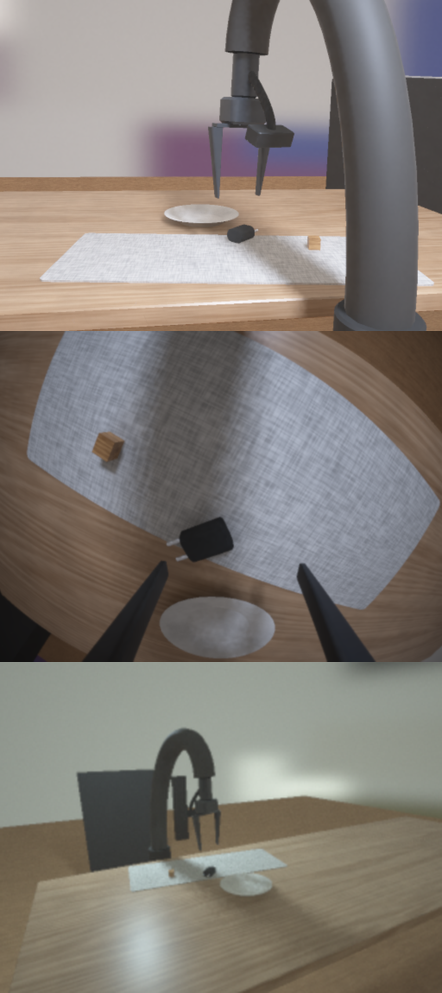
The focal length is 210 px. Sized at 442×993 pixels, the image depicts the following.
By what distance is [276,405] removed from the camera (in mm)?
159

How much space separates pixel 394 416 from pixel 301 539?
171 mm

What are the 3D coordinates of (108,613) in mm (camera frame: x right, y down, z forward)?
(-179, 184, 259)

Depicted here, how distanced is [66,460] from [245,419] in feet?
0.630

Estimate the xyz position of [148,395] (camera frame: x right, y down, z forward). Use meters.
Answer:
(-0.064, -0.088, 0.160)

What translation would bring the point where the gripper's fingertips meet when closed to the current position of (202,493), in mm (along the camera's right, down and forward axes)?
(-23, -45, 75)

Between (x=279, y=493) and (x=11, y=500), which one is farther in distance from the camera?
(x=11, y=500)

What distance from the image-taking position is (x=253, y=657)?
0.283 m

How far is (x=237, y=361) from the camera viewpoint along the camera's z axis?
148mm

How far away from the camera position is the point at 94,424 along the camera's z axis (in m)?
0.168

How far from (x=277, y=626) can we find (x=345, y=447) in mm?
252

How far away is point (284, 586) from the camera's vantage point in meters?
0.220

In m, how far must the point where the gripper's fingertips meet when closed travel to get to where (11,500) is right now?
0.347

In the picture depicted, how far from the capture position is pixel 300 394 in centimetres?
15.5

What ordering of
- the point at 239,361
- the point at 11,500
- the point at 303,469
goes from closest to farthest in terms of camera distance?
1. the point at 239,361
2. the point at 303,469
3. the point at 11,500

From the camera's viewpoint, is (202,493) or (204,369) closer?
(204,369)

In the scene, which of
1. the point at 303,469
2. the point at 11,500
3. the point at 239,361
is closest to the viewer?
the point at 239,361

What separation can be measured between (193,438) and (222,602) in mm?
179

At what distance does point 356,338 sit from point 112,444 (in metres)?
1.053

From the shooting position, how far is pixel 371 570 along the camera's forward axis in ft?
0.698

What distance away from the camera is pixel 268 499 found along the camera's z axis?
0.186m

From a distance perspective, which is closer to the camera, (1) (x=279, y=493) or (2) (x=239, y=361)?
(2) (x=239, y=361)

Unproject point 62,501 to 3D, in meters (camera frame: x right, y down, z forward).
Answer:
(-0.192, 0.006, 0.199)

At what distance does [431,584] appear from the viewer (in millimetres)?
234

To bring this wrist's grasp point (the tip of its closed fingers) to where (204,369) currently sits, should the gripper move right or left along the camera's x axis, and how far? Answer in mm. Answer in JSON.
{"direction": "left", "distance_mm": 22}

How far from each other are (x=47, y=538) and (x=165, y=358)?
10.88 inches
